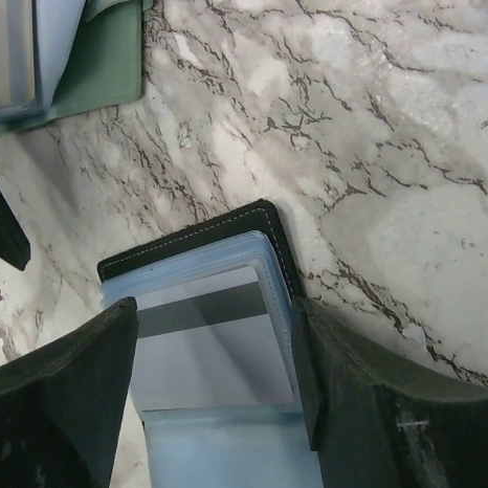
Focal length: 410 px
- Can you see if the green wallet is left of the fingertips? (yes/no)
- Yes
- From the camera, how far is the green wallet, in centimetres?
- 19.8cm
